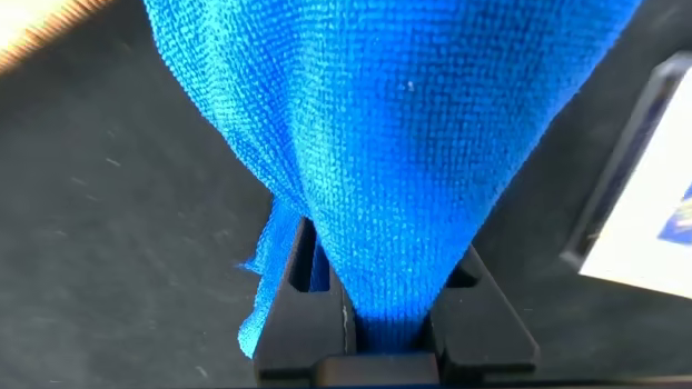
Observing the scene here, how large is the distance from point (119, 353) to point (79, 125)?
0.143 m

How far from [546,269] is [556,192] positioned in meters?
0.040

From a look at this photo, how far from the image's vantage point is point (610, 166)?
16.3 centimetres

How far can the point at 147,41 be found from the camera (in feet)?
0.503

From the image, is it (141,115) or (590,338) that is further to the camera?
(590,338)

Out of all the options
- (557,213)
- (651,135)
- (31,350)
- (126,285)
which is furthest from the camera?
(31,350)

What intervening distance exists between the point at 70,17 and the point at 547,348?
280 mm

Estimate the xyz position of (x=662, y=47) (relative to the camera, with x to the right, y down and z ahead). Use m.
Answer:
(0.125, -0.058, 0.143)

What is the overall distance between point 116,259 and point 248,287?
75 millimetres

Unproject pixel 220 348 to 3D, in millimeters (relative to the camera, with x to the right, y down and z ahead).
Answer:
(-75, 92, 214)

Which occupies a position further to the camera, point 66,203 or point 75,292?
point 75,292

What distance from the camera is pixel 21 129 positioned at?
17.0cm

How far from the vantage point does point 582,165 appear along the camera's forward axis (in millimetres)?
163

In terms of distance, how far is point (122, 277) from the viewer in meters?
0.199

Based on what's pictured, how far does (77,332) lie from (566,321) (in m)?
0.281

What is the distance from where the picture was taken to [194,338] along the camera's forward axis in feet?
0.696

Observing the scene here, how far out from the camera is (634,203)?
6.01 inches

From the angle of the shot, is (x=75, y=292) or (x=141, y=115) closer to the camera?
(x=141, y=115)

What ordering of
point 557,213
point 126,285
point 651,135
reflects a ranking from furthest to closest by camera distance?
point 126,285, point 557,213, point 651,135

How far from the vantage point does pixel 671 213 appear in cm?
14.9

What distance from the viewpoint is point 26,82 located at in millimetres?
162

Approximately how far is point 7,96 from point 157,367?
171 millimetres

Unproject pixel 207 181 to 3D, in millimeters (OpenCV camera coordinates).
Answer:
(-69, -6, 176)
